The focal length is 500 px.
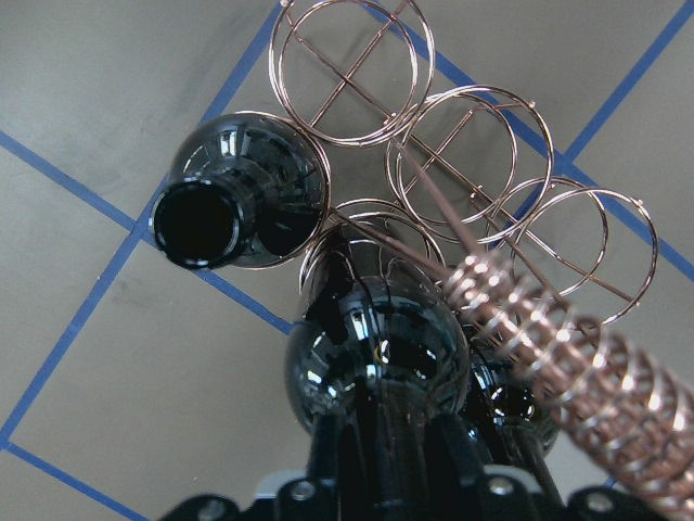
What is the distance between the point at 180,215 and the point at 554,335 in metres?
0.153

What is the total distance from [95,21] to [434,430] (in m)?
0.369

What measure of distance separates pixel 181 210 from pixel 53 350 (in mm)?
360

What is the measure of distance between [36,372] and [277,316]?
0.214m

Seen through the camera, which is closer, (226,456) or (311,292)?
(311,292)

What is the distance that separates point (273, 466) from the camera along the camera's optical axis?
45.5 centimetres

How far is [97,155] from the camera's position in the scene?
0.380 meters

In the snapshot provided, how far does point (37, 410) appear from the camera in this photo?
1.430ft

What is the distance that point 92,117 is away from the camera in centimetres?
37.3

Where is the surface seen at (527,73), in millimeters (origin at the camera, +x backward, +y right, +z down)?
(-371, 129, -136)

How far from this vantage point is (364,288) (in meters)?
0.185

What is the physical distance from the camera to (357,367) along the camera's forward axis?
0.163 meters

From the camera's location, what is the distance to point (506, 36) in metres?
0.364

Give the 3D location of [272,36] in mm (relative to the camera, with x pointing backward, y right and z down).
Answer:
(-358, -58, -158)

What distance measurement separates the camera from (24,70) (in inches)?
14.30

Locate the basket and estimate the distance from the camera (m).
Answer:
(565, 359), 0.202 m

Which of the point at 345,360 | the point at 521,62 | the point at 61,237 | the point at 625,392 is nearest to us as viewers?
the point at 345,360

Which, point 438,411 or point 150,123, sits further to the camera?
point 150,123
